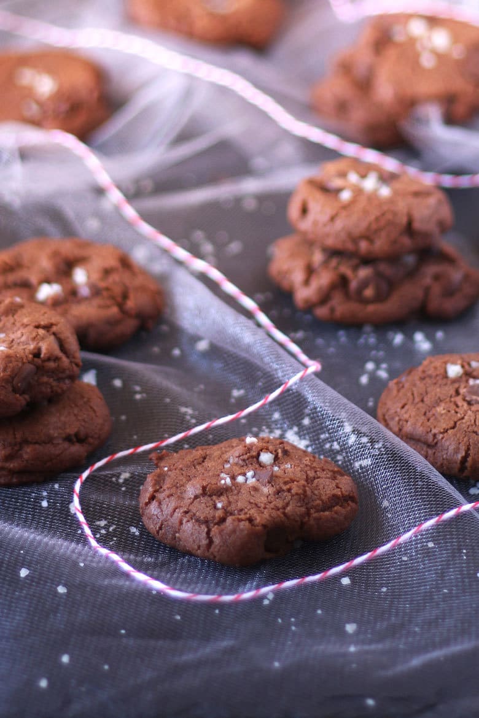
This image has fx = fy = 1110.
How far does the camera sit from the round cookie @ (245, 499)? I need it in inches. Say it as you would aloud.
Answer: twelve inches
